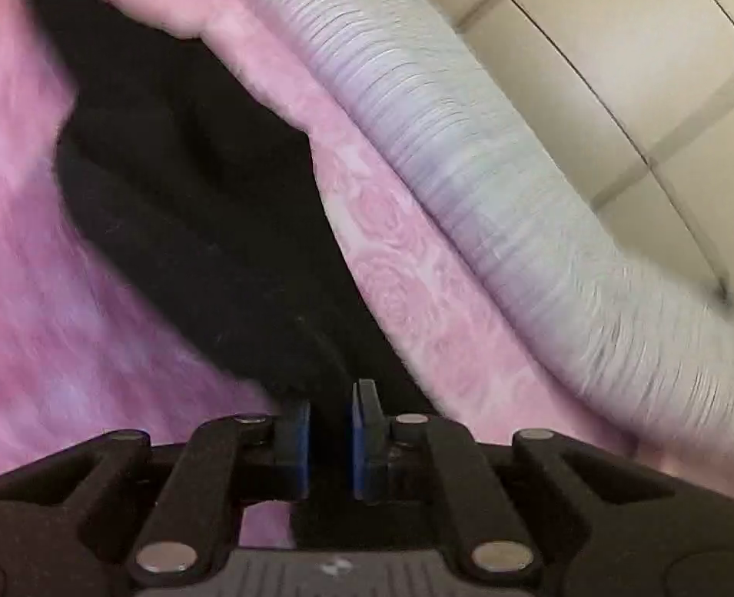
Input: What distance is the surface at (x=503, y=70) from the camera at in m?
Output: 2.068
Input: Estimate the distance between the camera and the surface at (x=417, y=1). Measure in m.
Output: 1.050
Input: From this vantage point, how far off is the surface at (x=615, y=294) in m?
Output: 0.901
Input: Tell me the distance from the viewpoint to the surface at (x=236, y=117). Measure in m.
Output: 0.566
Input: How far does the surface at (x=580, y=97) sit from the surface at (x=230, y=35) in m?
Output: 1.669
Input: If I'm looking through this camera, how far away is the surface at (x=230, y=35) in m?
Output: 0.698
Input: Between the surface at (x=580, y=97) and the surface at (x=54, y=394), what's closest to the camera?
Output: surface at (x=54, y=394)
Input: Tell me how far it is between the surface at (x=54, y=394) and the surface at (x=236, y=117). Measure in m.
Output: 0.365
